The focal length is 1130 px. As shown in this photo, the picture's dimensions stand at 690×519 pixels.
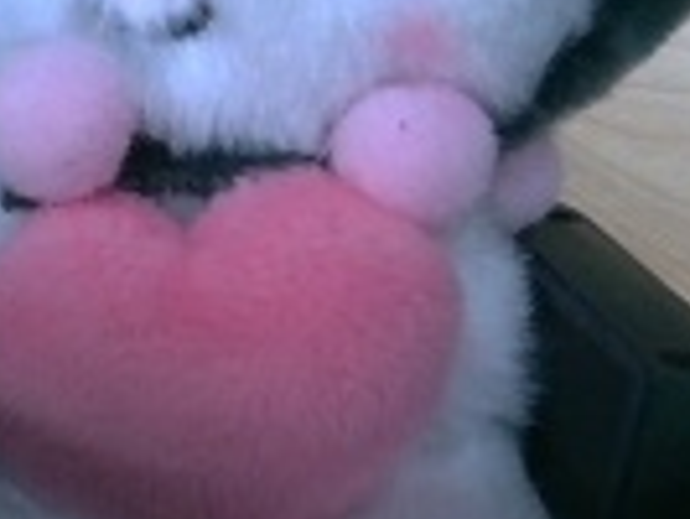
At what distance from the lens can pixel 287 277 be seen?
0.246ft

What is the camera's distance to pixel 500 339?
90mm

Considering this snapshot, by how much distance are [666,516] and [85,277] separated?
0.140ft

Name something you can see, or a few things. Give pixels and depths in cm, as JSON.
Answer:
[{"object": "plush toy", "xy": [225, 75], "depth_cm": 7.5}]

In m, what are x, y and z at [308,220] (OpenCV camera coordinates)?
(-0.003, -0.003, 0.077)

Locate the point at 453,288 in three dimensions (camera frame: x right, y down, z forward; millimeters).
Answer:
(7, 2, 83)

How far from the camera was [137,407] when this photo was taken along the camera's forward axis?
74 mm

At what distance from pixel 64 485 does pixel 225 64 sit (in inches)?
1.21

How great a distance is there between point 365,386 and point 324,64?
0.021 metres

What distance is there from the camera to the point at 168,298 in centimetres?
7.5

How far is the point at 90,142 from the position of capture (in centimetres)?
7.4

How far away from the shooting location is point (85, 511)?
0.077 meters

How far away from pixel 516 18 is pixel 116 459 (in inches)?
1.56

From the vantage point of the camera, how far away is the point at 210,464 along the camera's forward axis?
7.4 cm

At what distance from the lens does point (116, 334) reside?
2.92 inches
